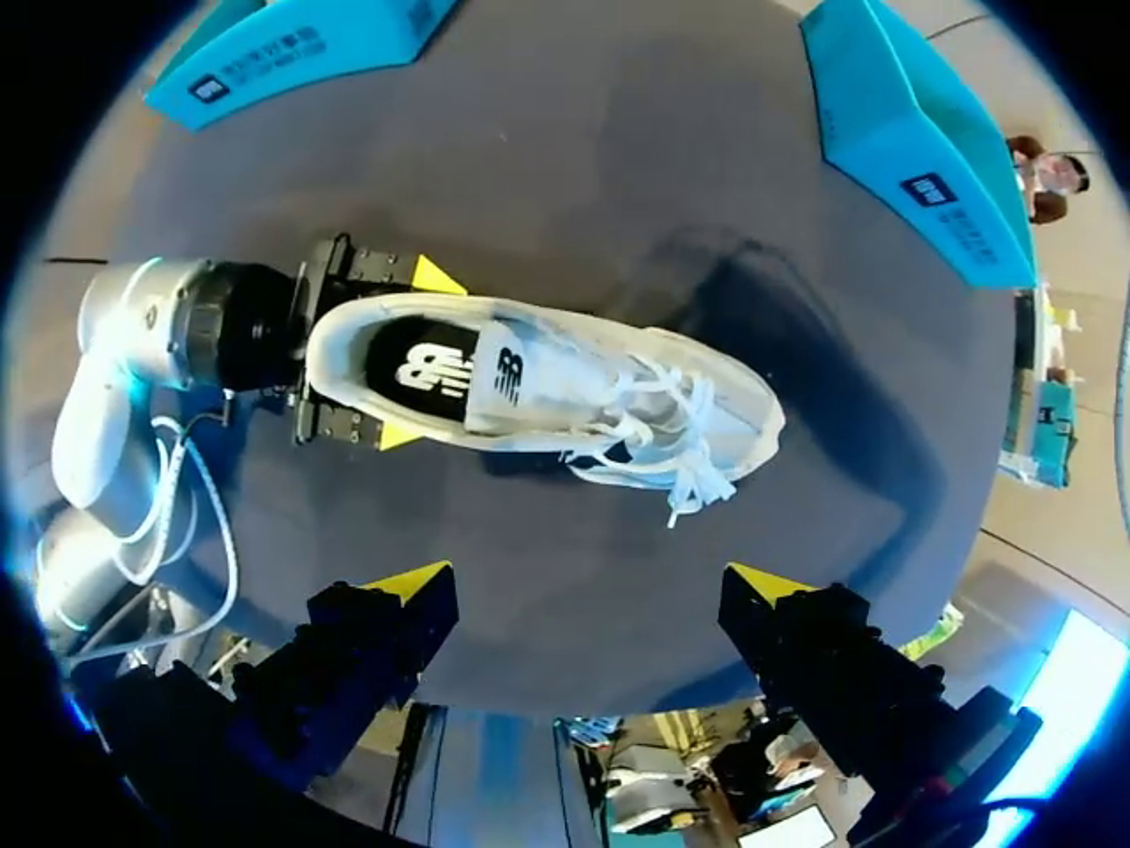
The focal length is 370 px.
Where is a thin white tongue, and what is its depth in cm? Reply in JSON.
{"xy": [532, 384], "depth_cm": 16.2}
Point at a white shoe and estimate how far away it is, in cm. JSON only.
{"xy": [421, 361], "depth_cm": 20.6}
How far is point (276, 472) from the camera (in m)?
0.236
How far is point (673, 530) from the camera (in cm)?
29.6
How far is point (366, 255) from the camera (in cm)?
17.9
